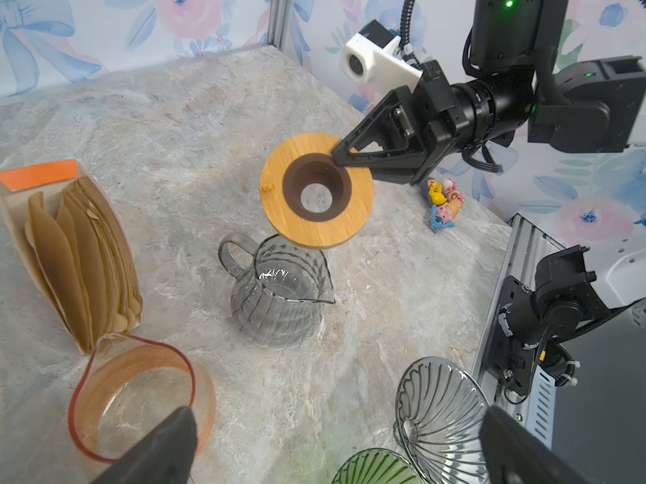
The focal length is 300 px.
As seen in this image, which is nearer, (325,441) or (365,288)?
(325,441)

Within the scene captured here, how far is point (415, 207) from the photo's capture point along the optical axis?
22.43 inches

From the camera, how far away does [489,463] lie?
8.3 cm

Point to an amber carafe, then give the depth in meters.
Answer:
[136, 393], 0.290 meters

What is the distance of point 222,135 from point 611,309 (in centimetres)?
61.3

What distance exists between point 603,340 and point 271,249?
2.041 feet

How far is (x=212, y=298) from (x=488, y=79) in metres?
0.359

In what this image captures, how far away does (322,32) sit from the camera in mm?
737

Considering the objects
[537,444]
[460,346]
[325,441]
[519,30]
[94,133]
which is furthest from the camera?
[94,133]

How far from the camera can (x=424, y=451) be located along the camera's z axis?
0.327 metres

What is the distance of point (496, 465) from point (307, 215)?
20.8 centimetres

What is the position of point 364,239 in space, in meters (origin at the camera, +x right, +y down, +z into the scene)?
(0.070, -0.003, 0.485)

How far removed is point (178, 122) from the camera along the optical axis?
51.3 centimetres

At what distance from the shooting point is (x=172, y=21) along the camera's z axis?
59.2 centimetres

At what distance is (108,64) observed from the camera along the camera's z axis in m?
0.545

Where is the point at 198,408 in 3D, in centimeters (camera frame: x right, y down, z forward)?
(-10.4, 13.1, 25.3)

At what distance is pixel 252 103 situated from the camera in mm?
603

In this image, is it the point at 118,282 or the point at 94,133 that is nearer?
the point at 118,282
